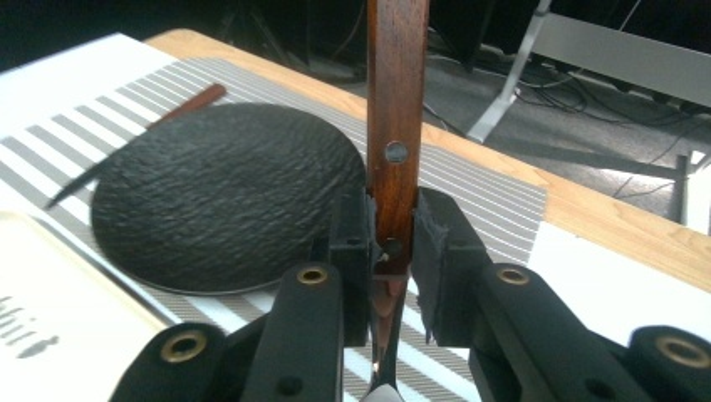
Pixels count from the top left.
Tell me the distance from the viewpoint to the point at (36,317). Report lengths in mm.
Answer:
224 millimeters.
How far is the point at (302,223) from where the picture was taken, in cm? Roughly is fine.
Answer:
28 centimeters.
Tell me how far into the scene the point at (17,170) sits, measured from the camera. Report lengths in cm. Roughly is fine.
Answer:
31 centimeters.
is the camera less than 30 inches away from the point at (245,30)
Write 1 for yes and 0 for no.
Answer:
0
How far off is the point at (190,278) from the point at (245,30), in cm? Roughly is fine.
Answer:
143 centimeters.
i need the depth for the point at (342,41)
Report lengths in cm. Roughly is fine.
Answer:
148 centimeters.
